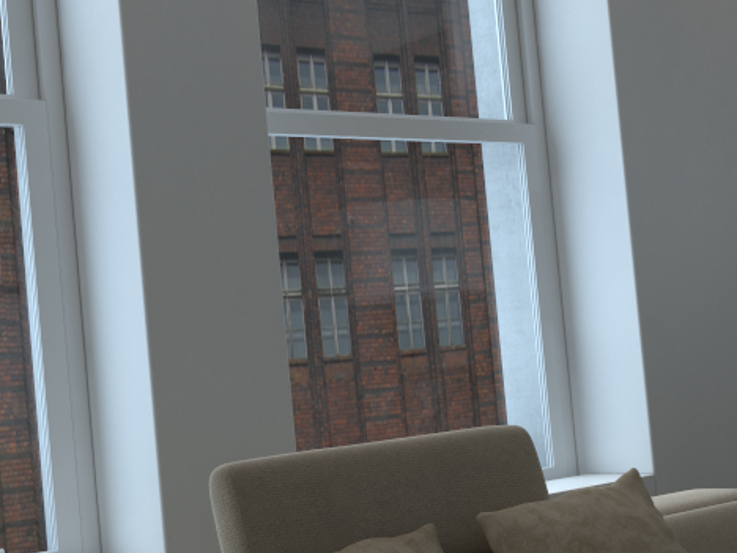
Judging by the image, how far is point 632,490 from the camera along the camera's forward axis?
9.90 feet

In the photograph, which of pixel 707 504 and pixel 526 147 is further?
pixel 526 147

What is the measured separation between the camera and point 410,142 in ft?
14.2

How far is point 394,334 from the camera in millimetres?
4203

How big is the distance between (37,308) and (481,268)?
4.99 ft

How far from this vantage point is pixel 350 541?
2.66 metres

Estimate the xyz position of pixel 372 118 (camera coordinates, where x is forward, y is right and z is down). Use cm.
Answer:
(423, 1, -47)

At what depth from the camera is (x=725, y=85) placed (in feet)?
15.7

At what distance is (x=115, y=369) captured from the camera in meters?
3.44

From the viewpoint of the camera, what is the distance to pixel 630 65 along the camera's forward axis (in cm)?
448

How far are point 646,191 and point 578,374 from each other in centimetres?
64

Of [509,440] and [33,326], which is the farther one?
[33,326]

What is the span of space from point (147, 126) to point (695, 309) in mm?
2047

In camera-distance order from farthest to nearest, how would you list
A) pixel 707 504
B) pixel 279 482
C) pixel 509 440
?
pixel 707 504 > pixel 509 440 > pixel 279 482

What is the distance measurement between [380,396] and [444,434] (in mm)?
1225

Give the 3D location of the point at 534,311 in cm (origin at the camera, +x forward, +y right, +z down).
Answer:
(458, 55, 11)

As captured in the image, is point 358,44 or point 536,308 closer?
point 358,44

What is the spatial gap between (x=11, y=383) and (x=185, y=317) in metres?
0.47

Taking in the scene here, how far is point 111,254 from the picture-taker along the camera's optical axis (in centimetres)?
344

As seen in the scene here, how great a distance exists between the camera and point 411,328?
4.25 metres

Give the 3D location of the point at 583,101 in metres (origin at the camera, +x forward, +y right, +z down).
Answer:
(4.54, 0.70, -0.57)

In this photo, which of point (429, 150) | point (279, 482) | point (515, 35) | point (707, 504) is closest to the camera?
point (279, 482)

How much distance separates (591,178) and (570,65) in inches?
15.1
